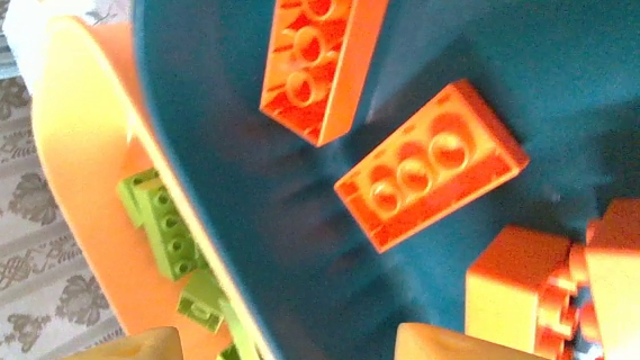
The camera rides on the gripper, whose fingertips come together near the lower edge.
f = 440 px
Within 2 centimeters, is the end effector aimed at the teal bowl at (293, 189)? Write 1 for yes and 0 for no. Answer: 1
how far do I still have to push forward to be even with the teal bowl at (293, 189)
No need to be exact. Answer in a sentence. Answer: The approach-axis offset between the TCP and the teal bowl at (293, 189) is 0.09 meters.
